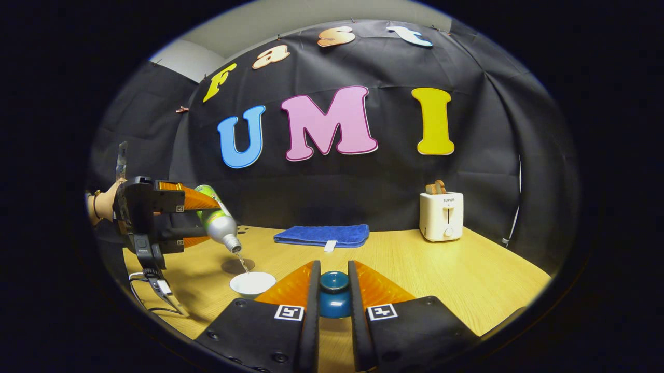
**Point to a toaster.**
<441, 215>

